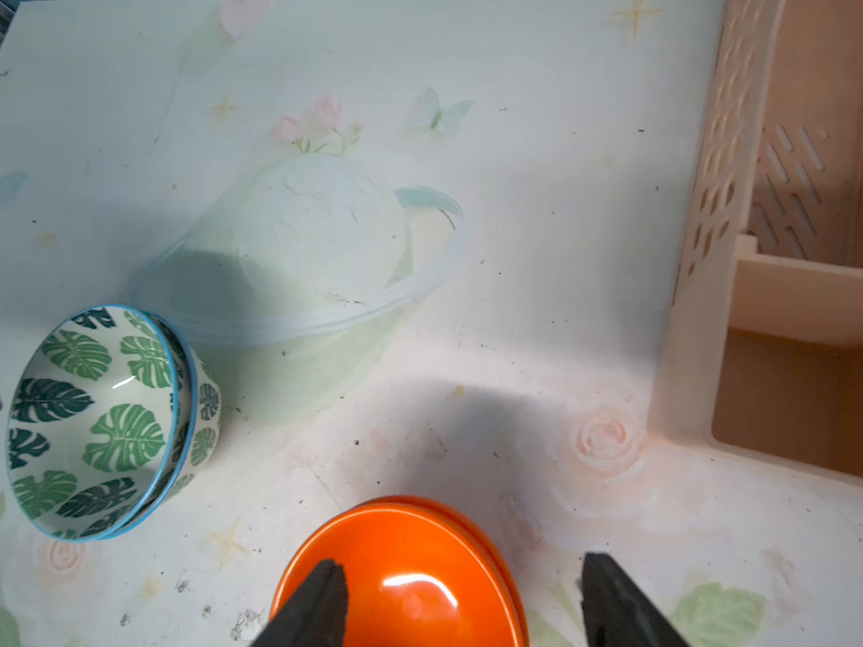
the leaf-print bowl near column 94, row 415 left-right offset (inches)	left: 9.3
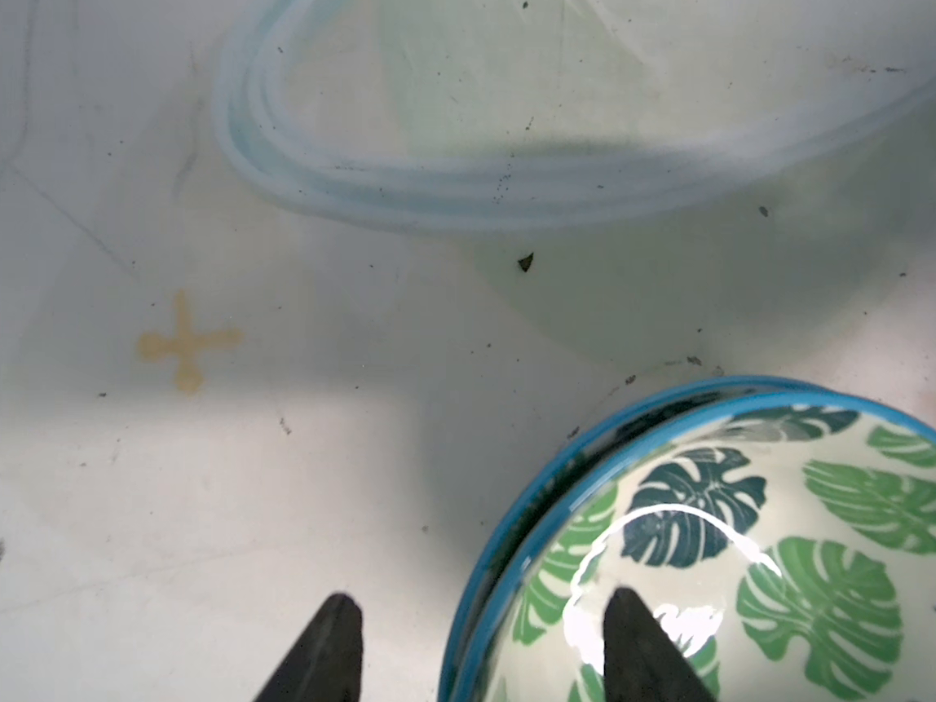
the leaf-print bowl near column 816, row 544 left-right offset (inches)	right: 3.4
